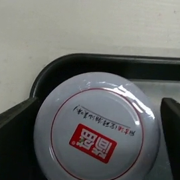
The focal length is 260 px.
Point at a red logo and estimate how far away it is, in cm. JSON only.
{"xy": [97, 135], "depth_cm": 12.5}
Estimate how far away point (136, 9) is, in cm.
24.2
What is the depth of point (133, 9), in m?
0.241
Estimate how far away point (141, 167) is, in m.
0.124
